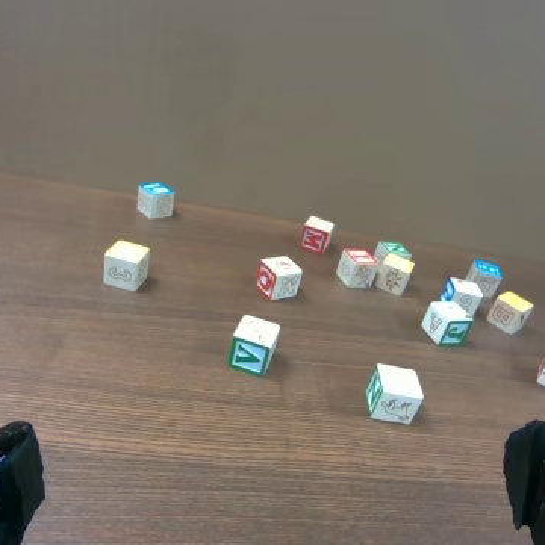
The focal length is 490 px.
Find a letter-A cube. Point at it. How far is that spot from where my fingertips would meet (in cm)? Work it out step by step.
Where the fingertips would meet: pixel (277, 447), depth ≈ 9.5 cm
Letter-A cube: pixel (256, 332), depth ≈ 36.6 cm
Forward = object depth − fingertip depth = 36.6 − 9.5 = 27.1 cm
Right of the fingertips ≈ -1.8 cm
Down from the fingertips ≈ 1.0 cm
Total distance = √(forward² + right² + down²) = √(27.1² + (-1.8)² + 1.0²) = 27.2 cm
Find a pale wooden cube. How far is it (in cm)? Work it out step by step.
Location: (394, 392)
Edge pixels: (366, 389), (421, 400)
Size in the image = √((421 − 366)² + (400 − 389)²) = 56 px
Physical size ≈ 4.0 cm
Depth = focal length × physical size / size in the image = 490 × 4.0 / 56 = 35.0 cm
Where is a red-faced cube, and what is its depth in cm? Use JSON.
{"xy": [317, 232], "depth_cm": 55.9}
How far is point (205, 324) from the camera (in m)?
0.410
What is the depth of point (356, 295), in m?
0.506
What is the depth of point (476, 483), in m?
0.325
